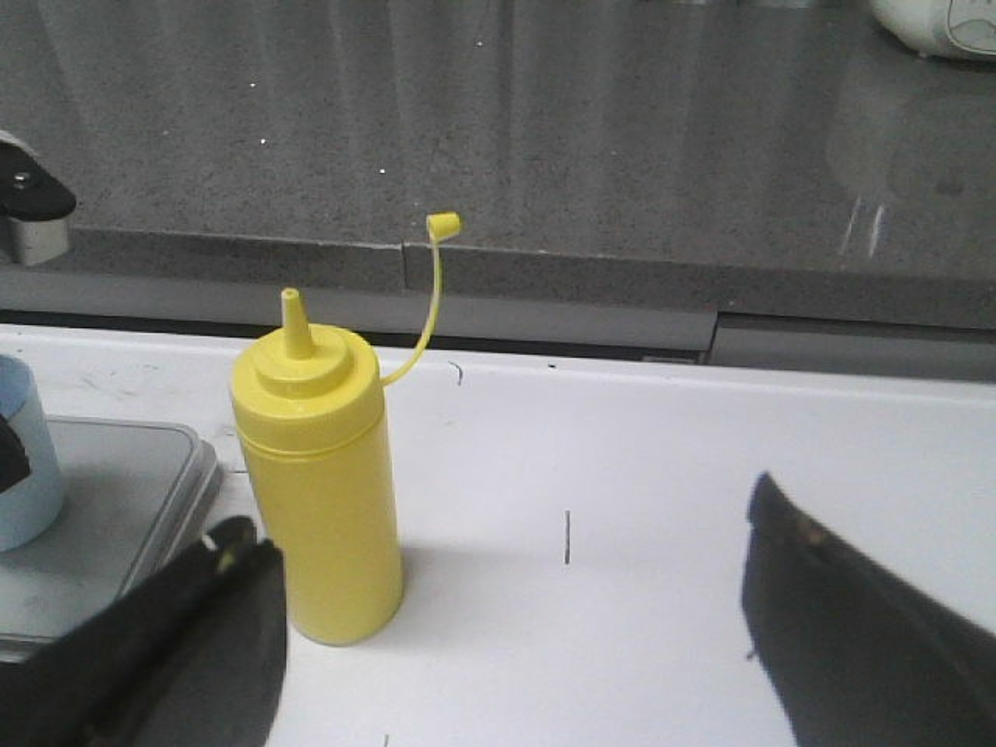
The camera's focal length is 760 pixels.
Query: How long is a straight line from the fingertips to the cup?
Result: 36.3 centimeters.
